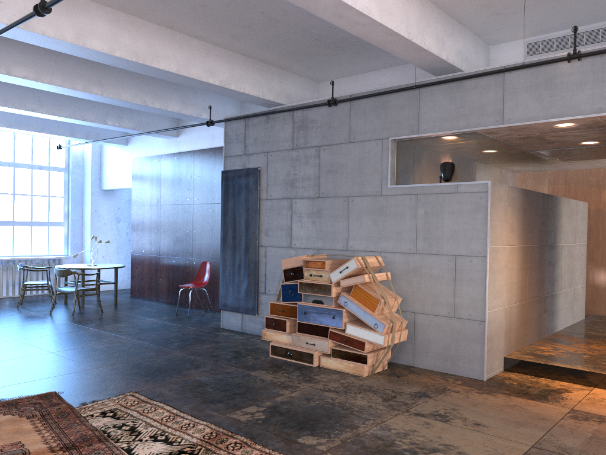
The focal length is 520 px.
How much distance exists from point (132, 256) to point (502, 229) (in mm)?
8773

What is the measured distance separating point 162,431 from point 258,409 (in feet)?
2.92

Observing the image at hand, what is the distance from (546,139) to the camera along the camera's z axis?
6.25 m

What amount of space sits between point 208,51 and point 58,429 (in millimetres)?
4772

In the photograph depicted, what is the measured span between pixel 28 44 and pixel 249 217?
3653 millimetres

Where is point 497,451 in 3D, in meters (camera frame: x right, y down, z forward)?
(1.25, 1.54, 3.80)

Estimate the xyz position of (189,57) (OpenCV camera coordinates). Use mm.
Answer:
(-1692, -2262, 6528)

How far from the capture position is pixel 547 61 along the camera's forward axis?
16.8 ft

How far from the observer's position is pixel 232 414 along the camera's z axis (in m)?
4.47

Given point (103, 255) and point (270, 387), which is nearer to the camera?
point (270, 387)

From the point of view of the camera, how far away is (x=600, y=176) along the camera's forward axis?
9.37 meters

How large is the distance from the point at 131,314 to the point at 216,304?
1.53 metres

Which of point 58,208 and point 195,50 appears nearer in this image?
point 195,50

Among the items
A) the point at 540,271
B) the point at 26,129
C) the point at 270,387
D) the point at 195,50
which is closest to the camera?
the point at 270,387

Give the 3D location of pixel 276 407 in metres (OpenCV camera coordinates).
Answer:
(-0.43, 1.50, 4.67)

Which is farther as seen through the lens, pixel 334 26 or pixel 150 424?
pixel 334 26

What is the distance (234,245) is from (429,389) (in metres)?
4.04

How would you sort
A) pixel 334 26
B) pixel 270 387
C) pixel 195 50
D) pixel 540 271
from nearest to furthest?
pixel 270 387, pixel 334 26, pixel 195 50, pixel 540 271

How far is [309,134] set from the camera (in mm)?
7219

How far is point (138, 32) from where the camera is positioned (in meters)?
5.98

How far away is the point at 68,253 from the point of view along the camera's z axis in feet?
42.1

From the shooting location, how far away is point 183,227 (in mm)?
10716

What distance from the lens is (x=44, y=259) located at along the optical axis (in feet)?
40.3
